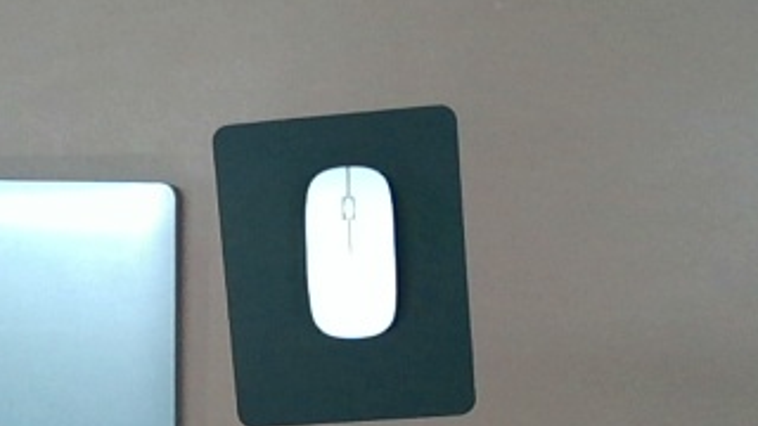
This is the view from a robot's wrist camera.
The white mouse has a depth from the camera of 60.9 cm.
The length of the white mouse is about 11.3 cm.
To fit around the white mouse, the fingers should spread 5.8 cm.
